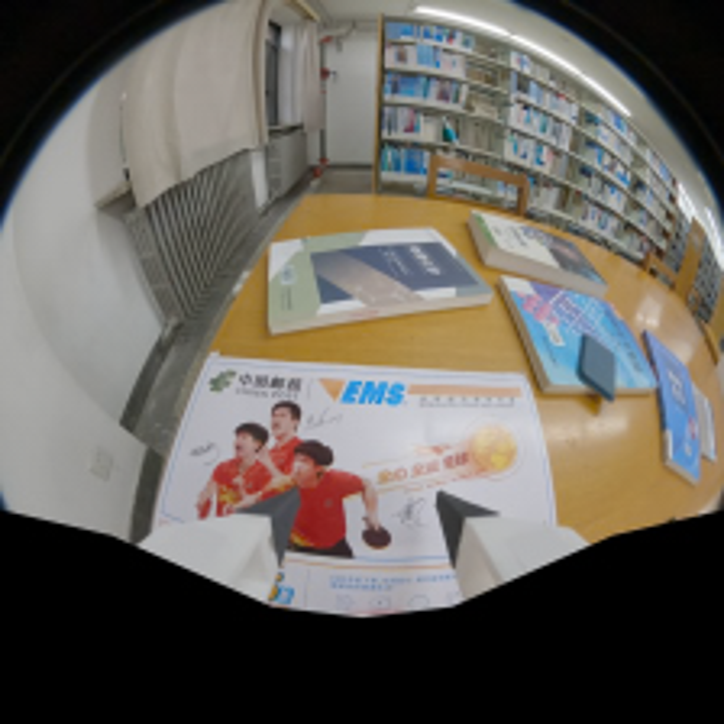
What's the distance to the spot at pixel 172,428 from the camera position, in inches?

39.4 in.

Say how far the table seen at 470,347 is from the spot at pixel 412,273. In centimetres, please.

11.8 cm.

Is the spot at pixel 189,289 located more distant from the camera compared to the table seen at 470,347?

Yes.

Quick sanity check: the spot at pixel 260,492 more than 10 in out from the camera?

No.

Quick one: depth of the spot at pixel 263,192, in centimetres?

217.4 cm.

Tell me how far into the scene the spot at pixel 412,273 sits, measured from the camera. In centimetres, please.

32.7 cm.

